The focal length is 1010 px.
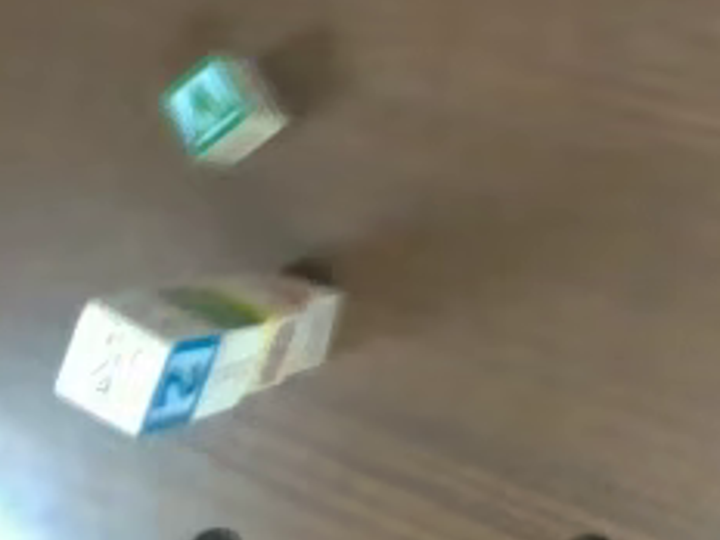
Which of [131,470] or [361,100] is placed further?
[131,470]

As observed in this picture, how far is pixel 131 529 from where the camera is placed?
1.410 ft

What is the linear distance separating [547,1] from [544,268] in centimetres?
9.7

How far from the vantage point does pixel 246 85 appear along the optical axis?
0.384m

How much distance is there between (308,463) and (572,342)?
0.115m

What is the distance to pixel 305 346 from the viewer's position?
37.5 centimetres

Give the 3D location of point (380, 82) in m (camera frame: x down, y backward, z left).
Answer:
(-0.073, -0.384, -0.008)

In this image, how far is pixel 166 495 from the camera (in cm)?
42.3

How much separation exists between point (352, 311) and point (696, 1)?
17.0 cm

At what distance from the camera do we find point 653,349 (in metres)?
0.350

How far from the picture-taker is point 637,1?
1.143 ft

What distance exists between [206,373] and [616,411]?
0.146 m

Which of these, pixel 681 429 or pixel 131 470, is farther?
pixel 131 470

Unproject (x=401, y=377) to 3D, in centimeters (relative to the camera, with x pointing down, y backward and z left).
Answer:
(4.0, -38.4, -1.6)

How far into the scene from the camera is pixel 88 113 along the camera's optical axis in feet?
1.419

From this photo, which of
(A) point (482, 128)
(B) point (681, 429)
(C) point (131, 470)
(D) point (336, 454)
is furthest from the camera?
(C) point (131, 470)

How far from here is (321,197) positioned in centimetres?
39.5

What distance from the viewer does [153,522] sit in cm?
42.6

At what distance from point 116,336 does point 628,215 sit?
180mm

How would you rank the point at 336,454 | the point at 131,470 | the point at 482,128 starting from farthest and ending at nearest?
the point at 131,470 → the point at 336,454 → the point at 482,128

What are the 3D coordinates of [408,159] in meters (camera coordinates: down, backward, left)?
(-0.042, -0.381, -0.019)

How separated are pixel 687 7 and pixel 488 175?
3.60 inches

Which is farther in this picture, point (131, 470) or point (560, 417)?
point (131, 470)
